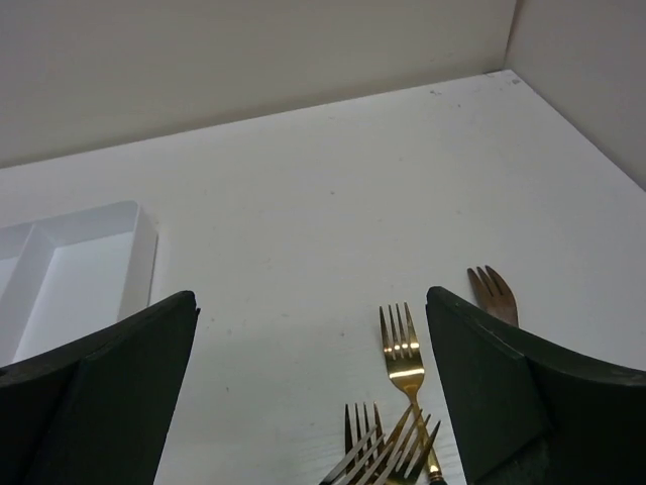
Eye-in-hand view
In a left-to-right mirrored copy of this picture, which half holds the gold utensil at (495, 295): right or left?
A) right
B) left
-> B
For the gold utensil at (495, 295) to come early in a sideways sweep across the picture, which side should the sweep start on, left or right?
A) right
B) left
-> A
